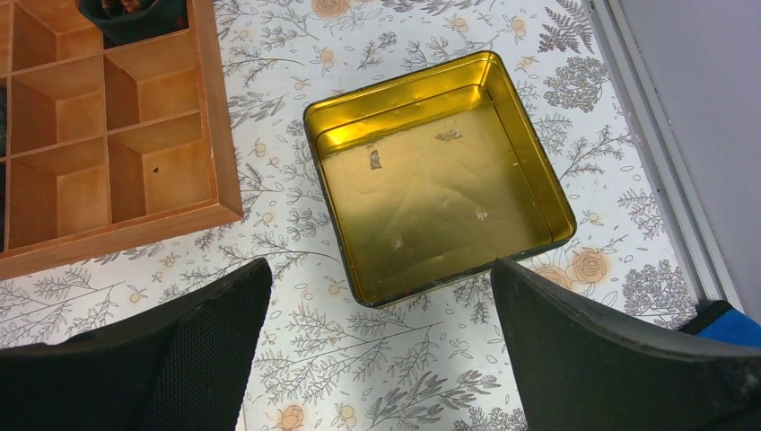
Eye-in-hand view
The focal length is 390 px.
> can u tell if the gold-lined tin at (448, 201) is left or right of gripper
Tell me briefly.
Right, that's it.
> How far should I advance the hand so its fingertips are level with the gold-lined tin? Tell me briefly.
5.8 inches.
